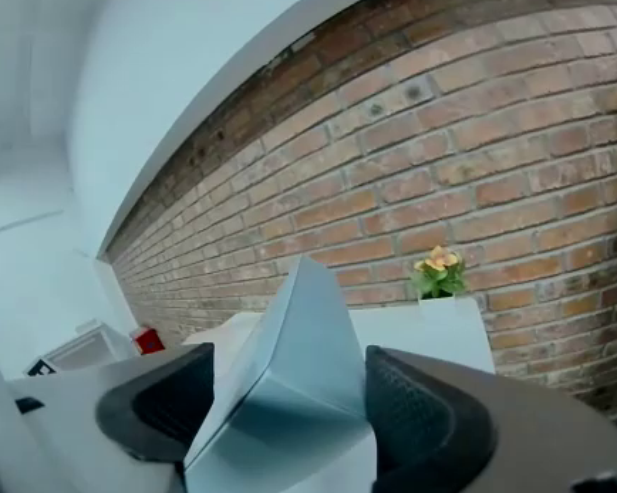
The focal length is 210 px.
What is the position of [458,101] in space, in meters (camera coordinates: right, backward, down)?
(0.297, -0.329, -0.279)

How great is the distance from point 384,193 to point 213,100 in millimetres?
517

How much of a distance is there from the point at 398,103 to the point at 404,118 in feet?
0.12

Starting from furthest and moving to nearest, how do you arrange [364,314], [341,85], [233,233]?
[233,233], [364,314], [341,85]

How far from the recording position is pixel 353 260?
543 mm

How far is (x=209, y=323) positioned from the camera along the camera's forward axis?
3.339 feet

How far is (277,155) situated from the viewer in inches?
21.58

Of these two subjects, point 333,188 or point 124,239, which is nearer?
point 333,188

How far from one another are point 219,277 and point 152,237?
0.61 metres

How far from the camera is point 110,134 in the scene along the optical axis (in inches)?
28.79

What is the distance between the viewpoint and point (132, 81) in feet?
1.75

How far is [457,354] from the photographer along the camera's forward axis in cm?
31.3

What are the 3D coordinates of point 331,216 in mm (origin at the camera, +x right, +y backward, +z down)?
(59, -532, -75)

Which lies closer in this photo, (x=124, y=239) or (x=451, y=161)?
(x=451, y=161)

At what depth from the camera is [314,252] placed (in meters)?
0.59

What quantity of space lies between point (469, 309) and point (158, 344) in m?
2.27

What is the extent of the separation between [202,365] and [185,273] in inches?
42.66

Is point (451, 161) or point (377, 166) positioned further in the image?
point (377, 166)

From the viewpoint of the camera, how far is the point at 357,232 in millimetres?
515

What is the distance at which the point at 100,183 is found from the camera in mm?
986

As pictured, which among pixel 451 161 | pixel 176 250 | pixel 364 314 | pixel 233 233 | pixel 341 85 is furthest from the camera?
pixel 176 250

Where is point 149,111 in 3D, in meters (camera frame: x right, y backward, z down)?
(-0.518, -0.532, -0.454)

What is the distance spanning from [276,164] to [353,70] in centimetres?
29.9
